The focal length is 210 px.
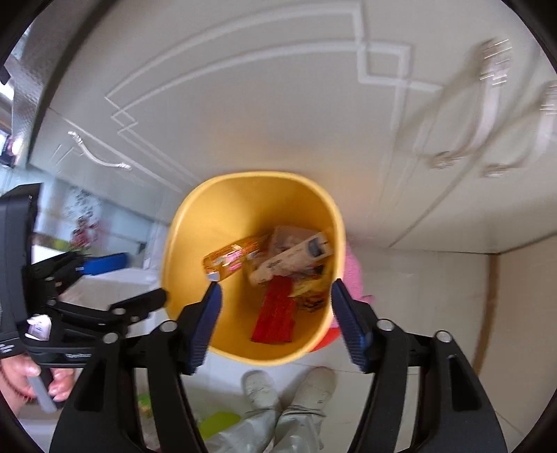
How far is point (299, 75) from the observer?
106 mm

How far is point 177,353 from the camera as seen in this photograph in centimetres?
6.7

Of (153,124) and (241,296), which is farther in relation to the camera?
(241,296)

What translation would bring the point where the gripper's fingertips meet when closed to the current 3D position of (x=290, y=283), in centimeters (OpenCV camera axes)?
(1.9, 5.2, 21.5)

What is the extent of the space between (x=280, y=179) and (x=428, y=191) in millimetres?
179

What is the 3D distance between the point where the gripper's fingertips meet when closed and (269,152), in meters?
0.14

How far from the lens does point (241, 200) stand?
1.030 feet

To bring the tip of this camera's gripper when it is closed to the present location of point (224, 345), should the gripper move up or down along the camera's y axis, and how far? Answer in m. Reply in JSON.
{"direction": "down", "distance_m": 0.099}

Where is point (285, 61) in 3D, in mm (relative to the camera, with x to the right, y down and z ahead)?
(4, -98, 96)

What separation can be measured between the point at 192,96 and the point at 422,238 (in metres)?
0.49

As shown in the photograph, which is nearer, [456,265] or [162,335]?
[162,335]

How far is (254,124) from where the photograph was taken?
0.541 feet

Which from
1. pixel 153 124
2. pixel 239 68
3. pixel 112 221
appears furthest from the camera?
pixel 112 221

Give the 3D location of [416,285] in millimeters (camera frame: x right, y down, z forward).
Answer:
(443, 179, 565)

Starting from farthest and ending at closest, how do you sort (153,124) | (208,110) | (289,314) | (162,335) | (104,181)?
(104,181), (289,314), (153,124), (208,110), (162,335)

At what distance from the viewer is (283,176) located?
0.23 m

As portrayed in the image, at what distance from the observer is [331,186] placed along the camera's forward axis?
259 mm

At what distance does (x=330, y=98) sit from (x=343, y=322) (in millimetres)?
135

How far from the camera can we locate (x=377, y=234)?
0.45m

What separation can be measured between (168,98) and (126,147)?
144 mm

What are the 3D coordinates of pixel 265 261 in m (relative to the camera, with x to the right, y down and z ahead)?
(-0.023, 0.058, 0.389)

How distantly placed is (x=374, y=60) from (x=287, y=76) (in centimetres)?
5.4

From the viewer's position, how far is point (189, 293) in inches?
11.00

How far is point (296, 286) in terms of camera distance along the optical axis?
313mm

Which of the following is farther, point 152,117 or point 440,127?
point 152,117

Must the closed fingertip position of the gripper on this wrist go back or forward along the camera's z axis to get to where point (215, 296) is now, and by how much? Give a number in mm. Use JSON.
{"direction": "back", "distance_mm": 24}

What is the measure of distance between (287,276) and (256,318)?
3.99 inches
